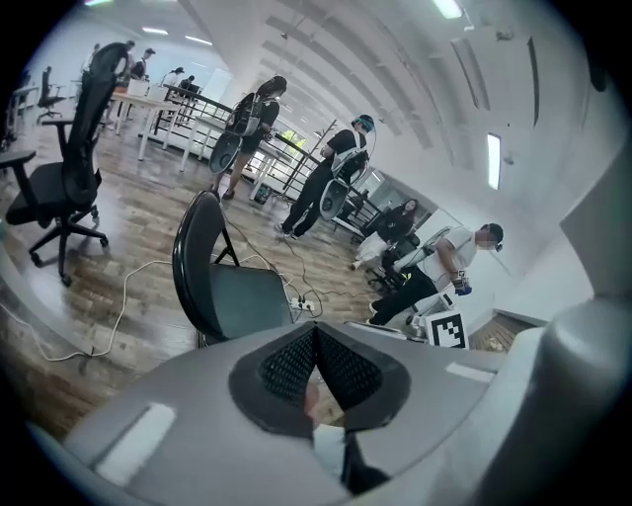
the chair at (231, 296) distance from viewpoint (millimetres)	571
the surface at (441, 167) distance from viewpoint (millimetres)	3022
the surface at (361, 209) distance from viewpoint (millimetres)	4116
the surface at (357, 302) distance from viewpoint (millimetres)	1859
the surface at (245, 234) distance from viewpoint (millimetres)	1520
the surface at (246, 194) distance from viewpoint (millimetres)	2178
